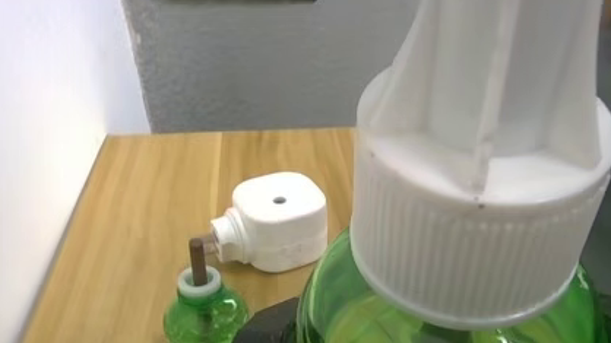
* **the mosquito repellent heater width estimate:** 6.6cm
* **measured depth of the mosquito repellent heater:** 32.8cm
